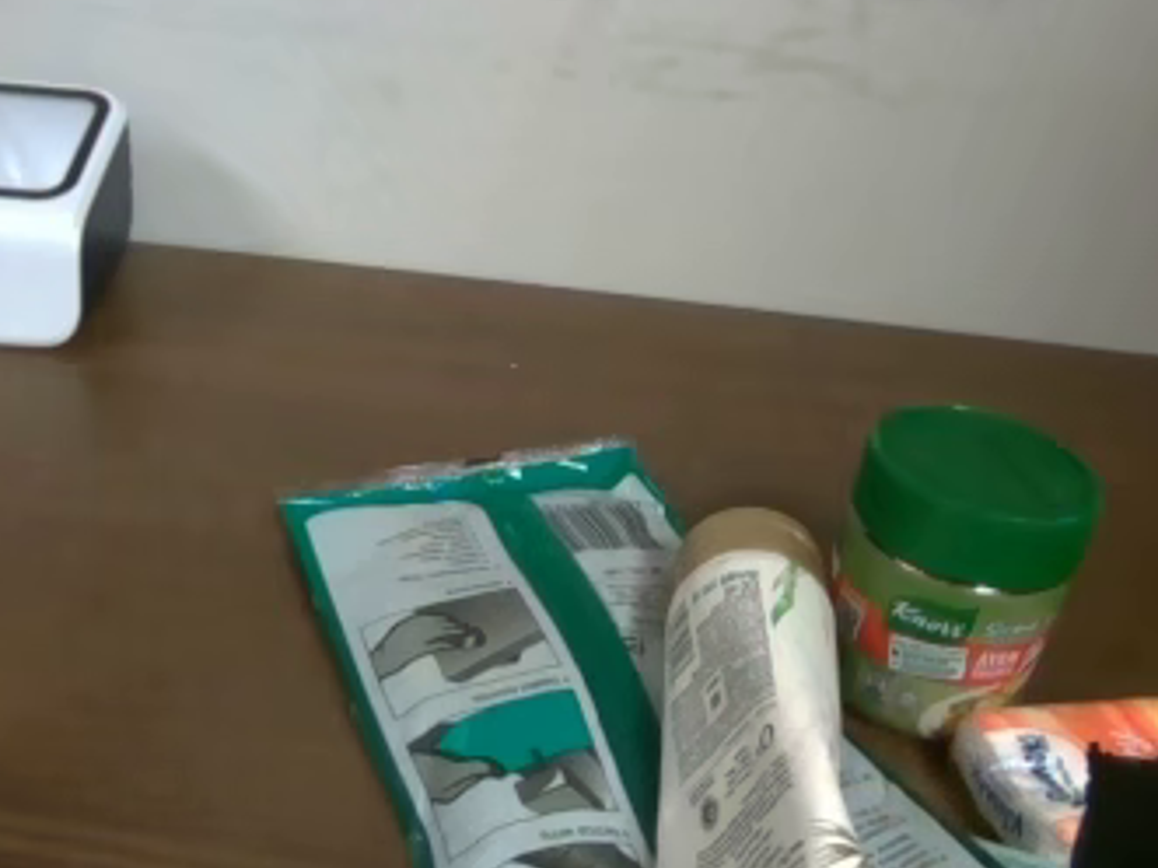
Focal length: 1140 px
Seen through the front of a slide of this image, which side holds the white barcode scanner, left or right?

left

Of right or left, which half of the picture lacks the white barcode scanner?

right

